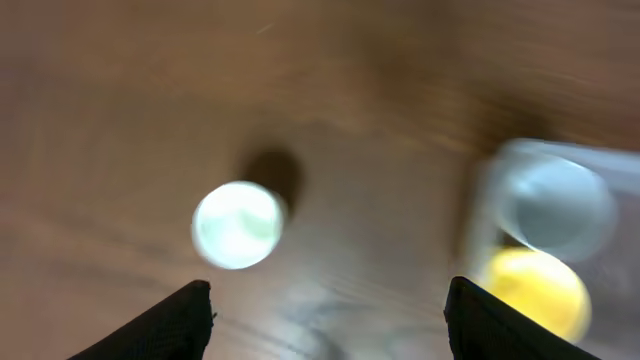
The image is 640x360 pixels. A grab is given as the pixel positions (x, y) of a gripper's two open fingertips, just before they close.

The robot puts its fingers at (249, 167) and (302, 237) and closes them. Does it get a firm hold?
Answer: No

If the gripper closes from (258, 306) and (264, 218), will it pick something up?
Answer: No

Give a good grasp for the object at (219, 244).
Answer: [[231, 180], [258, 266]]

